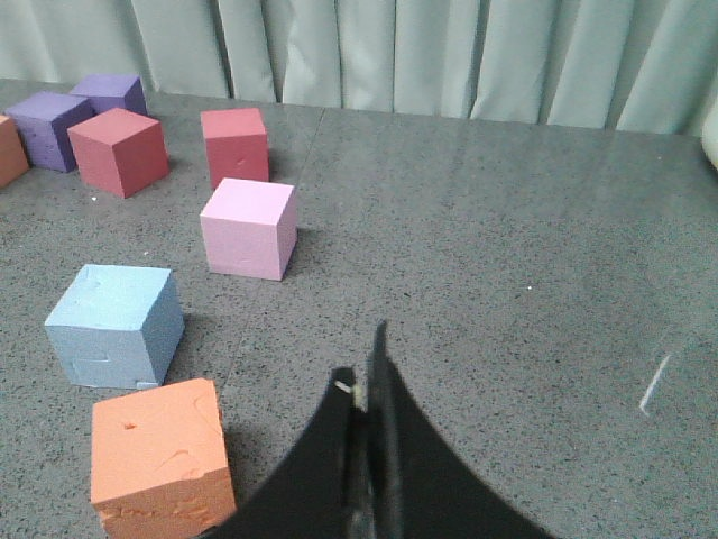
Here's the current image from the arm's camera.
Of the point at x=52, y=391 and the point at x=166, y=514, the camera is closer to the point at x=166, y=514.
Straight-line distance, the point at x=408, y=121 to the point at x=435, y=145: 6.7 cm.
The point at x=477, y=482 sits 7.3 cm from the camera.
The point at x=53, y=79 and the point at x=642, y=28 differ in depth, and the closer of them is the point at x=642, y=28.
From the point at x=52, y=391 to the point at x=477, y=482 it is 38.1 cm.
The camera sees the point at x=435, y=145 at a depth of 67.5 cm.
